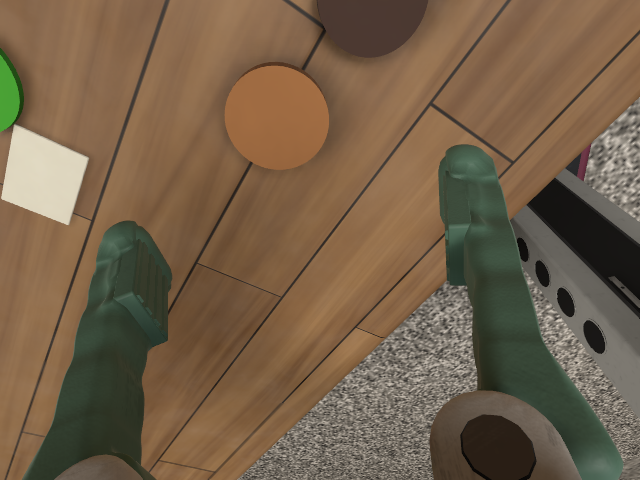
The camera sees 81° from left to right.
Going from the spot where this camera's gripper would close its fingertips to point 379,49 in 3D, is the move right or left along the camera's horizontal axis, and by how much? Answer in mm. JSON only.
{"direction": "right", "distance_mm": 46}

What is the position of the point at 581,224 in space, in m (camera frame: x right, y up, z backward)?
(0.536, 0.032, -0.767)

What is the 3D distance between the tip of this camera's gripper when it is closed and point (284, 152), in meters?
0.150

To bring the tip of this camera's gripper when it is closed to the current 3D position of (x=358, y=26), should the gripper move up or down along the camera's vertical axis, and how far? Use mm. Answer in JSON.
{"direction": "up", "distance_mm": 122}

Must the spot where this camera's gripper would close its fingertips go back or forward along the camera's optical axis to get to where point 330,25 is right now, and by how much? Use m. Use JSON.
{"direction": "forward", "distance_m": 0.092}

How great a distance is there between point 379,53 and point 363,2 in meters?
0.030

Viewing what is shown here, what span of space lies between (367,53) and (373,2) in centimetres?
2.7

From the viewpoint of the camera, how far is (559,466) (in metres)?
0.048

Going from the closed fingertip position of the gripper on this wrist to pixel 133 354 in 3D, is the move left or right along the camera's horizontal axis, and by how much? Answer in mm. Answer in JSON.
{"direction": "left", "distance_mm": 41}

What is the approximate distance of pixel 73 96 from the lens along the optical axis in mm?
256

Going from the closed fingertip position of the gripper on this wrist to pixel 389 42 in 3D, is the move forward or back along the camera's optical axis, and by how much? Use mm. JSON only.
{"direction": "forward", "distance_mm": 99}

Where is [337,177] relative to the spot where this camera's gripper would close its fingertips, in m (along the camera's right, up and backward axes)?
(0.023, 0.042, -0.166)

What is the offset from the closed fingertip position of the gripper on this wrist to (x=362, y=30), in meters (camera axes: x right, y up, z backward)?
(0.035, 0.120, -0.094)

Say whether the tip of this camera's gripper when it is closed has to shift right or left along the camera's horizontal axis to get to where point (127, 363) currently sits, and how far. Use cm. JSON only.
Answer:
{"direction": "left", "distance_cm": 4.0}

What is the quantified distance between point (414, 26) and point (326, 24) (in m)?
0.054

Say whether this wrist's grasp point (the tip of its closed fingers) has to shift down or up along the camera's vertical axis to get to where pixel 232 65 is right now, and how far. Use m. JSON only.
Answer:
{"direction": "up", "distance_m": 0.108}

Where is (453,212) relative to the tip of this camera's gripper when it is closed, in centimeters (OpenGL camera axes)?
(4.4, -0.1, 3.7)

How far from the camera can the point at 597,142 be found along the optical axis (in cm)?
121.2

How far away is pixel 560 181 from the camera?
90.0cm

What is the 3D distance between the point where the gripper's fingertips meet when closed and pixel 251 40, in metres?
0.165
